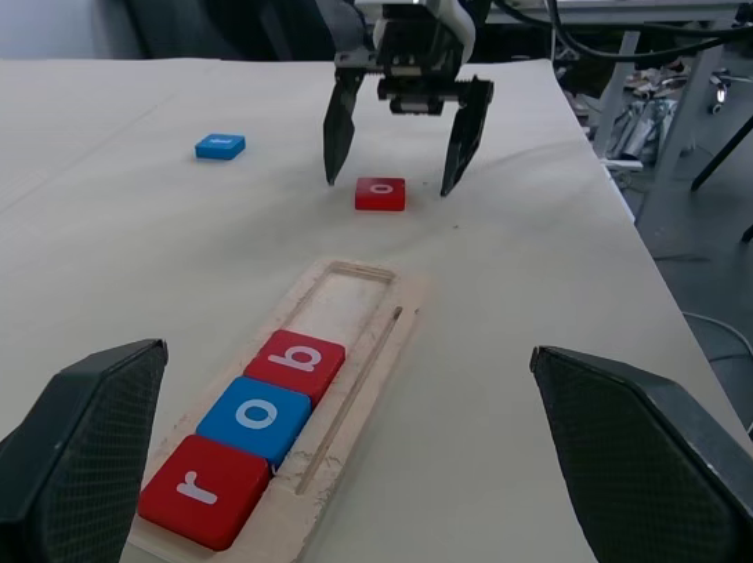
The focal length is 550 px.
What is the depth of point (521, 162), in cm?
42.7
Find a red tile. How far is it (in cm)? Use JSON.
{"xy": [203, 494], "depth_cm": 17.6}
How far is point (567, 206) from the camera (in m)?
0.37
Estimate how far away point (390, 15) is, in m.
0.31
